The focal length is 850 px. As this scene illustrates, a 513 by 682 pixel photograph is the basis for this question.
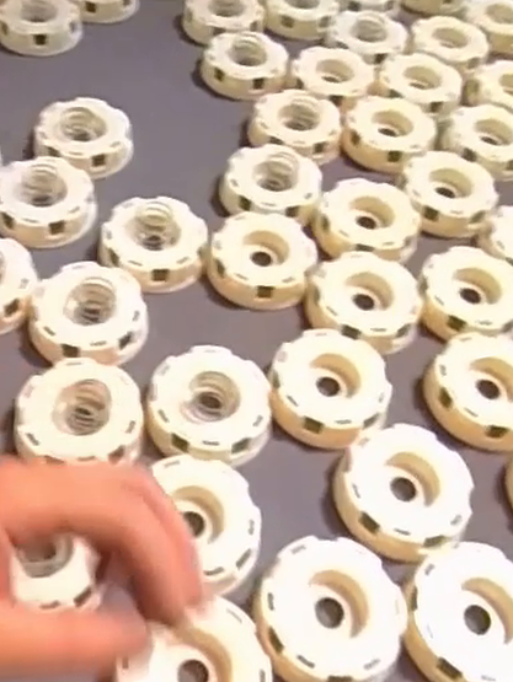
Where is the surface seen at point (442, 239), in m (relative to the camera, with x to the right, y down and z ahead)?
(0.126, -0.070, 0.586)

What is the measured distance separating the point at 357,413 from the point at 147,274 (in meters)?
0.152

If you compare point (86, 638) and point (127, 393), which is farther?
point (127, 393)

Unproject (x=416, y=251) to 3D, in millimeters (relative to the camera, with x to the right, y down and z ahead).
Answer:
(109, -62, 588)

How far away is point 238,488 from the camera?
0.436 metres

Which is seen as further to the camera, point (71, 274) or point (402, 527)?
point (71, 274)

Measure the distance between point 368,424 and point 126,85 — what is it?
0.356 m

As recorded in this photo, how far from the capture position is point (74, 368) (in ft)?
1.520

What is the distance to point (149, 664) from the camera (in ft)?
1.274

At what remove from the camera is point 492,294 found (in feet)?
1.791

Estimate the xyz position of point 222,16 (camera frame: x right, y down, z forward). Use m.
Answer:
(-0.029, -0.273, 0.692)

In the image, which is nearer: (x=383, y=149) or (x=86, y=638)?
(x=86, y=638)

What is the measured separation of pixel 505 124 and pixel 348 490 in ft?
1.129

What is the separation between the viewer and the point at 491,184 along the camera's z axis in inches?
23.33

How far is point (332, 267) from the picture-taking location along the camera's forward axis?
535 mm

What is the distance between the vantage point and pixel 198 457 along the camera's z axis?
44.7 cm

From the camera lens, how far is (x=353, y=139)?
2.034 feet

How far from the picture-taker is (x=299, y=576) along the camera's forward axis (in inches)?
16.57

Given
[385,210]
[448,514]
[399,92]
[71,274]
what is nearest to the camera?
[448,514]

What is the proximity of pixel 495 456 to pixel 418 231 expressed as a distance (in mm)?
157

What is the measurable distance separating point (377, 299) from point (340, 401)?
0.086m

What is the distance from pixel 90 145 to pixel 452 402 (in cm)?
29.4

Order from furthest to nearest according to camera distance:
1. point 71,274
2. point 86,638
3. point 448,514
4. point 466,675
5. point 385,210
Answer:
point 385,210 > point 71,274 > point 448,514 > point 466,675 > point 86,638
